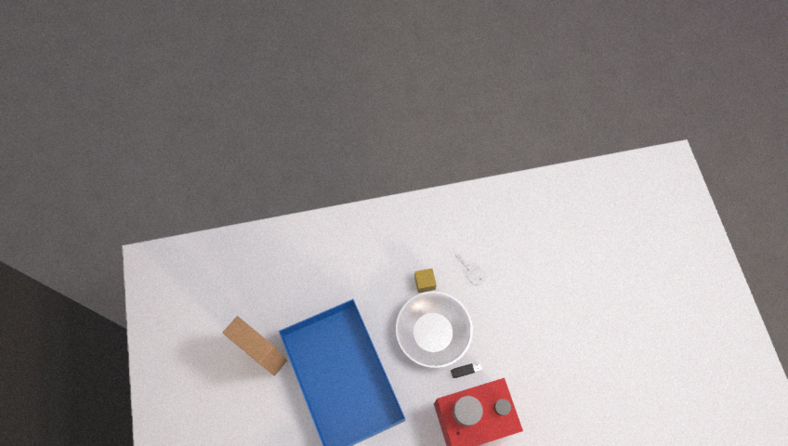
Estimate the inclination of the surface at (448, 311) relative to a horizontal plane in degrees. Approx. 37°
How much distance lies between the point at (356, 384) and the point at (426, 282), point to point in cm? Approx. 18 centimeters
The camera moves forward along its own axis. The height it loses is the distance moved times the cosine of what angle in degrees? Approx. 21°
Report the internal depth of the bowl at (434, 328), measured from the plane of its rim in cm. Approx. 3 centimeters
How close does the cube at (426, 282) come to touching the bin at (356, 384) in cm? Approx. 10 centimeters
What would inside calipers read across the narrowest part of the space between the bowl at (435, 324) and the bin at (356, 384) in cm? Approx. 4 centimeters
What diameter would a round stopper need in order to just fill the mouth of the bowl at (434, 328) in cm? Approx. 11 centimeters
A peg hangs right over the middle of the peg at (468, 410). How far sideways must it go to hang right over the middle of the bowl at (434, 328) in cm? Approx. 13 centimeters
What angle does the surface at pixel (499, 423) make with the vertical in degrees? Approx. 90°
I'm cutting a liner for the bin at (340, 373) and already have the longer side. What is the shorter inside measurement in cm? Approx. 12 centimeters
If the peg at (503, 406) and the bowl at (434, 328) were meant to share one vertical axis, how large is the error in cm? Approx. 15 centimeters
